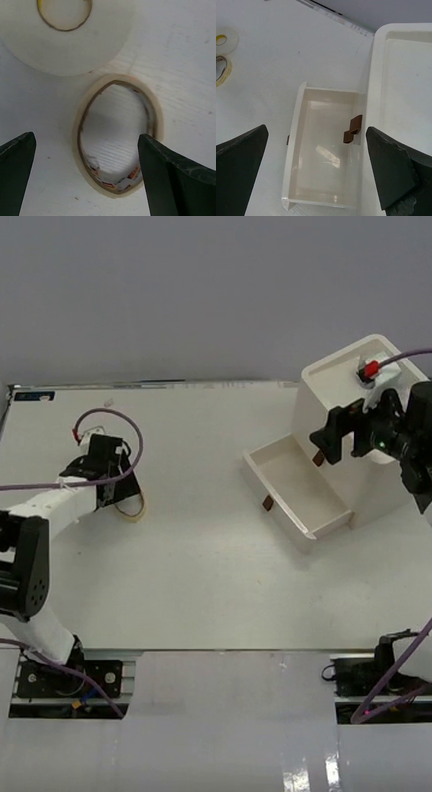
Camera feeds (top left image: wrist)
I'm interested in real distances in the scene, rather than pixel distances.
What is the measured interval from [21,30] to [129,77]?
3.59 inches

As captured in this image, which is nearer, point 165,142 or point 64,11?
point 64,11

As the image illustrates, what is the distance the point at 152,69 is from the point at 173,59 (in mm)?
20

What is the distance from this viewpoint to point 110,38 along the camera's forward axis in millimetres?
173

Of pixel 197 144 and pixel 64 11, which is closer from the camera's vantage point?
pixel 64 11

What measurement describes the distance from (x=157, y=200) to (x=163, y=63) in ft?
0.39

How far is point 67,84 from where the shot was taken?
178 millimetres

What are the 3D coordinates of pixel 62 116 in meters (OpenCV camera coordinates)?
(-0.039, 0.007, 0.181)

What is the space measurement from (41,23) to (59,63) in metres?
0.03

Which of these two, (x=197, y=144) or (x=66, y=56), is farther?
(x=197, y=144)

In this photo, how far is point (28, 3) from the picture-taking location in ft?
0.52

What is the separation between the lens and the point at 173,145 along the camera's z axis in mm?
200

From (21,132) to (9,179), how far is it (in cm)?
8.1

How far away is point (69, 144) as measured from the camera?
0.19 m

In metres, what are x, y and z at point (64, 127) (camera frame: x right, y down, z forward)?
(-0.038, 0.017, 0.183)

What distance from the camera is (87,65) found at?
0.565 ft

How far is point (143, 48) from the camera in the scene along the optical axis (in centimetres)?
18.3

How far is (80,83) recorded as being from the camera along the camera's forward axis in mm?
179

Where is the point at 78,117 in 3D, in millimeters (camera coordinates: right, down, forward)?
(-23, 8, 170)

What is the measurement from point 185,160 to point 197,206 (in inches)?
1.31

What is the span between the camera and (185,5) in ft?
0.60
